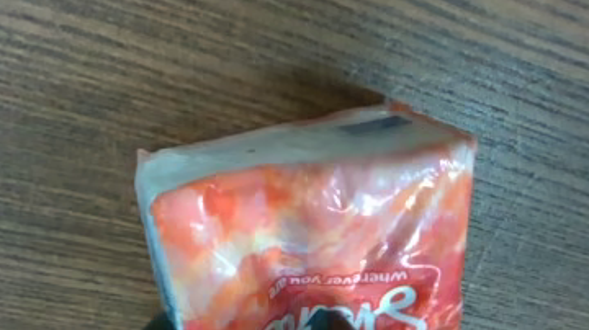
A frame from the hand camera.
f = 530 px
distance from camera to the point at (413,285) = 9 cm
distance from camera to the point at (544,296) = 14 cm
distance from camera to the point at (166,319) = 9 cm
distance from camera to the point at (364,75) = 10 cm
